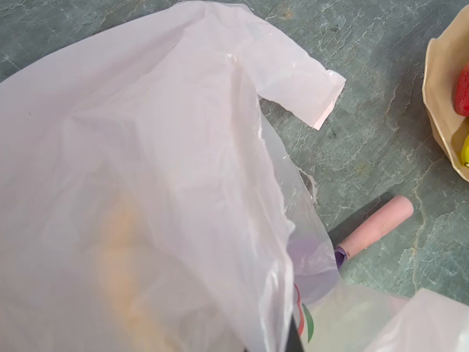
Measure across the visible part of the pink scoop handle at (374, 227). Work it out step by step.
Actual size ≈ 9.2 cm
Opposite edges: (344, 250), (409, 201)
Size in pixels = √((409 − 344)² + (250 − 201)²) = 81 px
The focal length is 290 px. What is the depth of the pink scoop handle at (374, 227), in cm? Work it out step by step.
Depth = focal length × actual size / size in pixels = 290 × 9.2 / 81 = 32.9 cm
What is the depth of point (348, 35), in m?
0.390
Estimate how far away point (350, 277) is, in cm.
31.1
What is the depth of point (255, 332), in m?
0.081
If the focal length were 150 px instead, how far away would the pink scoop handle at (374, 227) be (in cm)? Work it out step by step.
Depth = focal length × actual size / size in pixels = 150 × 9.2 / 81 = 17.0 cm
